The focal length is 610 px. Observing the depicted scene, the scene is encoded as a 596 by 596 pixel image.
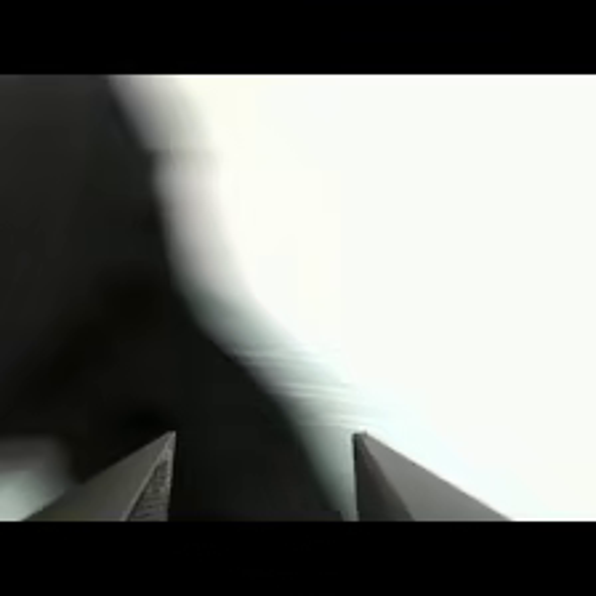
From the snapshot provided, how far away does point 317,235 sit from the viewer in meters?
0.331

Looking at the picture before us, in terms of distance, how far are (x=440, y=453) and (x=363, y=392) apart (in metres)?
0.054

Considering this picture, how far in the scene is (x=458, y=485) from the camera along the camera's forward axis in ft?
1.098

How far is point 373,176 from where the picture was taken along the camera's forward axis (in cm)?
32.8

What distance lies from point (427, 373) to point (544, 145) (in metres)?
0.135

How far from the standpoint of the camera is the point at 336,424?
1.094ft

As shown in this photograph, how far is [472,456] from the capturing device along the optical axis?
0.333m

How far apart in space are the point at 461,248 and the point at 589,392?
0.339 ft

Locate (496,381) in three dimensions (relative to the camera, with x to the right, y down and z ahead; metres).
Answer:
(0.128, 0.027, 0.330)

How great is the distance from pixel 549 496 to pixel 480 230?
0.151 m

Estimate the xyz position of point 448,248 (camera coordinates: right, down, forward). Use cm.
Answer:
(10.2, -4.5, 32.7)

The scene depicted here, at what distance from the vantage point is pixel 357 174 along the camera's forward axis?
0.329 metres

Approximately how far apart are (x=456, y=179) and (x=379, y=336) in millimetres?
93

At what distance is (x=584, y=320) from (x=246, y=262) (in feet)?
0.599

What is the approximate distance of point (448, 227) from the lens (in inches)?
12.83

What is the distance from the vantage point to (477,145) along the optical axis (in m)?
0.324

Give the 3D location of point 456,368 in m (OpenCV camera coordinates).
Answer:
(0.107, 0.020, 0.331)

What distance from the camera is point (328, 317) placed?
33.2cm
